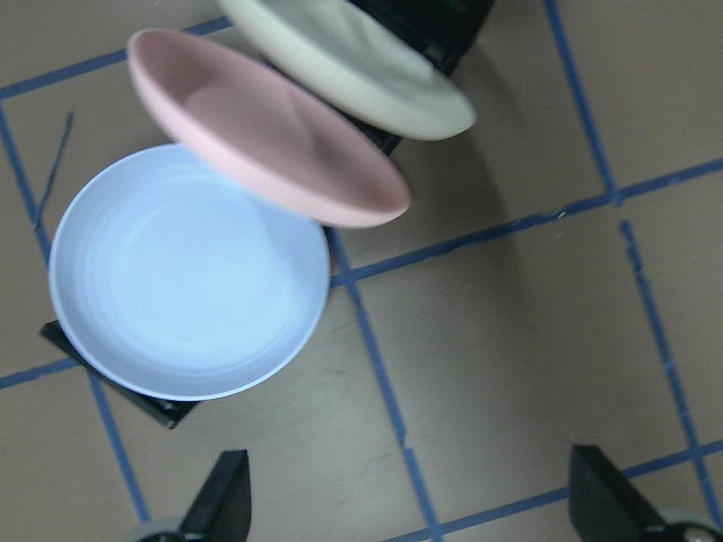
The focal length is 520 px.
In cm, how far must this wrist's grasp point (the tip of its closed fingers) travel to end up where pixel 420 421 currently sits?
29.9

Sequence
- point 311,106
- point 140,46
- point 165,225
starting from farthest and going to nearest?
point 165,225 → point 311,106 → point 140,46

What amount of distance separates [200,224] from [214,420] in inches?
6.61

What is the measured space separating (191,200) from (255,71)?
0.389 ft

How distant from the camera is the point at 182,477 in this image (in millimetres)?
452

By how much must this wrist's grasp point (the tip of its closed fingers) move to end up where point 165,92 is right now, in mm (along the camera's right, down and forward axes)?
(-120, -154, 120)

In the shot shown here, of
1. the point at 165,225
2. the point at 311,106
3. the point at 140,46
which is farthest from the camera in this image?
the point at 165,225

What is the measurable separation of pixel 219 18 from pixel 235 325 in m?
0.25

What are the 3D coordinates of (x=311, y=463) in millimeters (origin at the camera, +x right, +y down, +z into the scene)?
(-48, 167, 450)

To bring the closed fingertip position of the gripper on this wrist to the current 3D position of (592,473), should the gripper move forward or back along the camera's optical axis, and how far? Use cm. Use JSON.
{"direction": "back", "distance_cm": 3.0}

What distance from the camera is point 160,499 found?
1.487 feet

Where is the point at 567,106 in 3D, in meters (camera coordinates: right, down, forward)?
(0.167, -0.136, 0.434)

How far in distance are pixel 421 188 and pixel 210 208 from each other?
0.576ft

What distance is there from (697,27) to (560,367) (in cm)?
30.5

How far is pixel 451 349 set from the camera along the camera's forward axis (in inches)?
17.53

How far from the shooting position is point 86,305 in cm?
41.5

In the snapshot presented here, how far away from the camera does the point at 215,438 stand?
1.471 ft

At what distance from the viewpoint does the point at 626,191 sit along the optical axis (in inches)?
17.24

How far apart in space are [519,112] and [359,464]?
1.075ft

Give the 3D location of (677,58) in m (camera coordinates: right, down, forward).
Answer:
(0.258, -0.176, 0.431)

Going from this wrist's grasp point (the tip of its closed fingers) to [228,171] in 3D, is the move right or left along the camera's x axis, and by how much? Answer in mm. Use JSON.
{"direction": "left", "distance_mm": 82}

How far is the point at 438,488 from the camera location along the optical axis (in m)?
0.45

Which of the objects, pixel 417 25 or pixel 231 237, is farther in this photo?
pixel 231 237

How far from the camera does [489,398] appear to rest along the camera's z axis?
1.470 feet

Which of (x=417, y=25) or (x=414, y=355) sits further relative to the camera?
(x=414, y=355)

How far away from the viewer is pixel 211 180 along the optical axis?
0.43 metres

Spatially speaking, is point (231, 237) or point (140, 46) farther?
point (231, 237)
